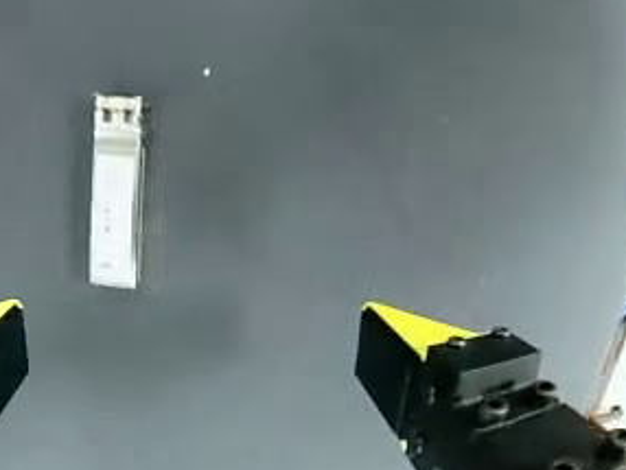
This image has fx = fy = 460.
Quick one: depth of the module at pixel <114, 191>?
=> 119 millimeters
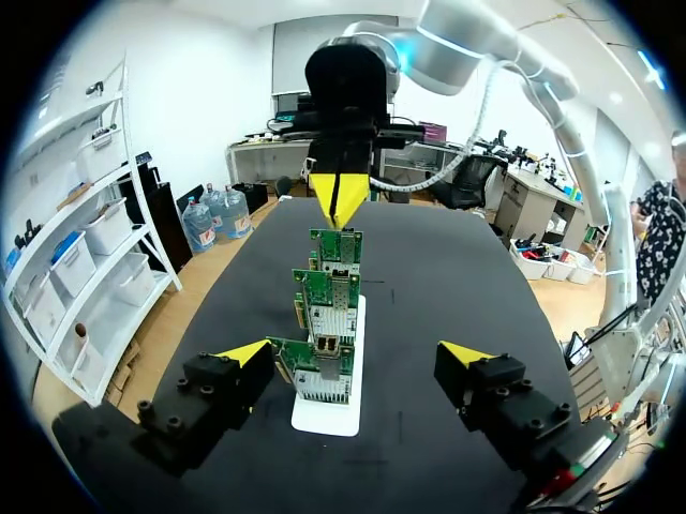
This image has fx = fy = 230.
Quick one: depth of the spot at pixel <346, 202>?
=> 153 millimeters
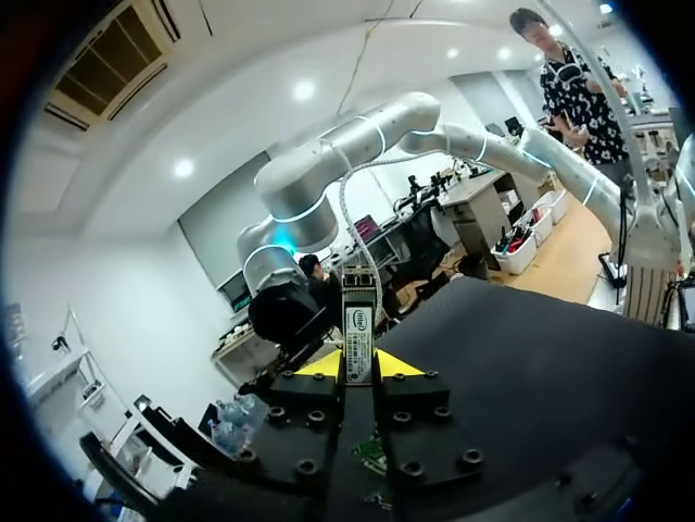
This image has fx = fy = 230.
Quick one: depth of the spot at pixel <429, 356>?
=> 491 millimeters
